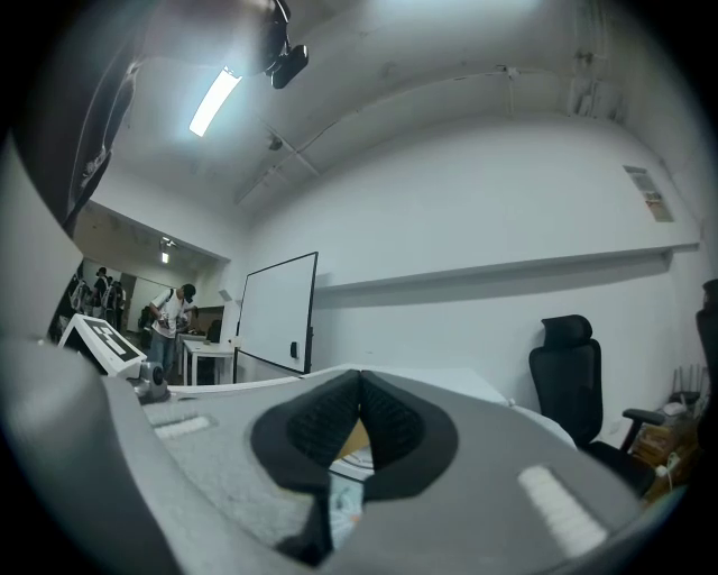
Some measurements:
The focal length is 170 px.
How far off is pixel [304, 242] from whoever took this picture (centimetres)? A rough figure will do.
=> About 168 centimetres
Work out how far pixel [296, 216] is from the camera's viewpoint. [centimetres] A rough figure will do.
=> About 192 centimetres
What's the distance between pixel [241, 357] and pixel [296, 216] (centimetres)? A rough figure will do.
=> About 205 centimetres
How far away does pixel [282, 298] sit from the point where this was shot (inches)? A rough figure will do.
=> About 53 inches
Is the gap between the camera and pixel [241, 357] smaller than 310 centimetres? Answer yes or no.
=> Yes
